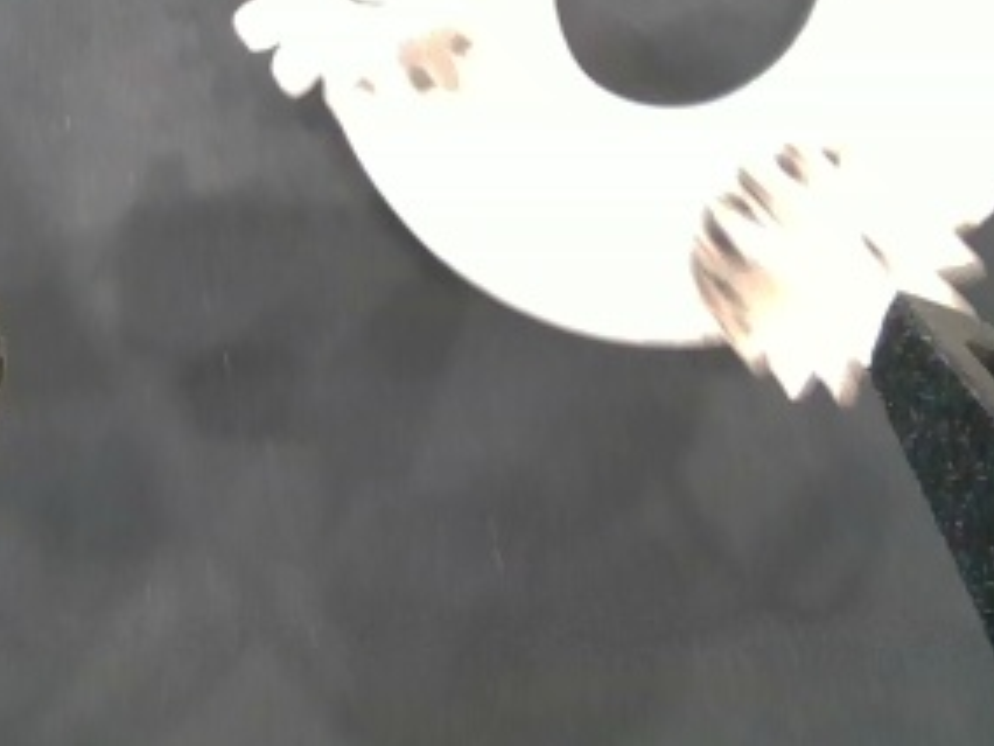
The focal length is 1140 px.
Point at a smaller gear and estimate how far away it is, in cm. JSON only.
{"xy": [813, 246], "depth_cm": 19.4}
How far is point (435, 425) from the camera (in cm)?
25.0
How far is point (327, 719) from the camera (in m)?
0.281
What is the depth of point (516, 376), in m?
0.244
